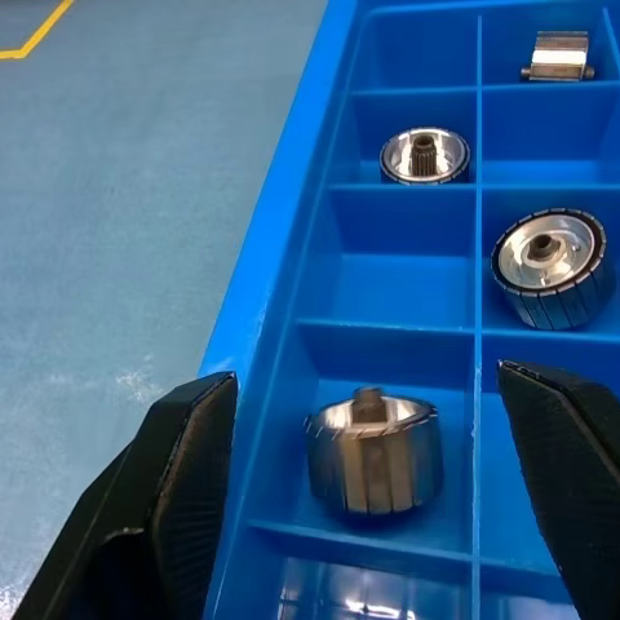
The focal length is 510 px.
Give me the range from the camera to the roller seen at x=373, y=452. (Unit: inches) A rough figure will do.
5 inches
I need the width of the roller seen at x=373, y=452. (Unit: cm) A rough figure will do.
4 centimeters
